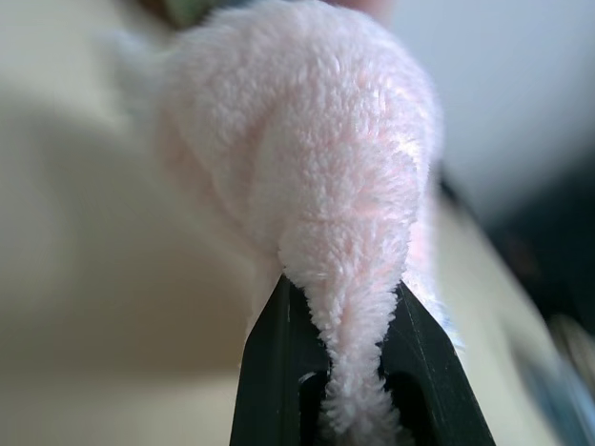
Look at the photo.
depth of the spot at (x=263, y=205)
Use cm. ~7.9 centimetres
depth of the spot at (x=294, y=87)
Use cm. ~7.9 centimetres
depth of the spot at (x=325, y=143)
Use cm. ~7.0 centimetres
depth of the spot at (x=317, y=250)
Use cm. ~6.4 centimetres
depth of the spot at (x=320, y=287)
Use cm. ~6.4 centimetres
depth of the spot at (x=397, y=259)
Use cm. ~6.6 centimetres
